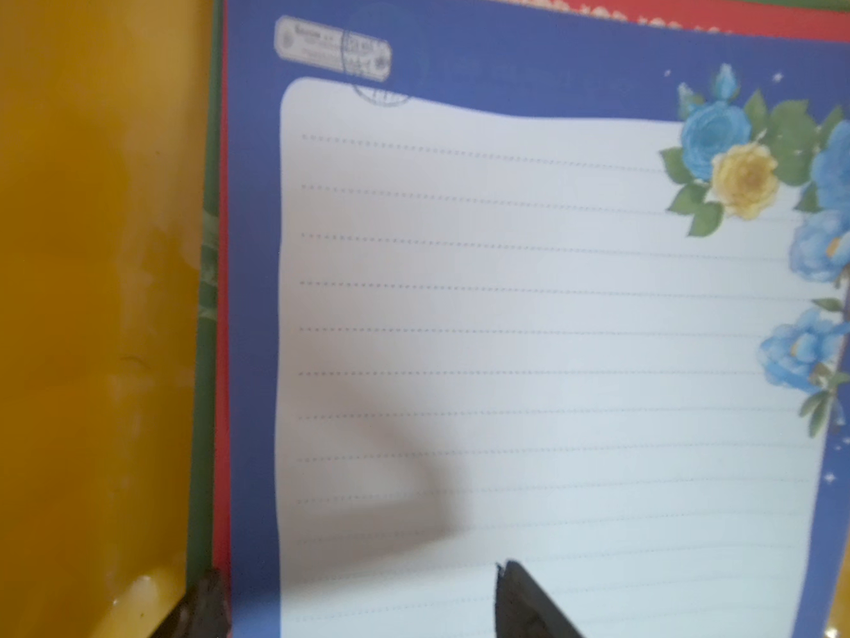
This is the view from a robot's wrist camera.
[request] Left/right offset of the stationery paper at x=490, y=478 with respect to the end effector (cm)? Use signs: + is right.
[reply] +3.1
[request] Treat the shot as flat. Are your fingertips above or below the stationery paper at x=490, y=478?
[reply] below
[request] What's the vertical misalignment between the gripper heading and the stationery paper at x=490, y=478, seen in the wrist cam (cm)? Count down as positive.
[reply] -1.3
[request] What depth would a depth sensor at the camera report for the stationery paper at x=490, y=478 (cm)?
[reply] 10.4
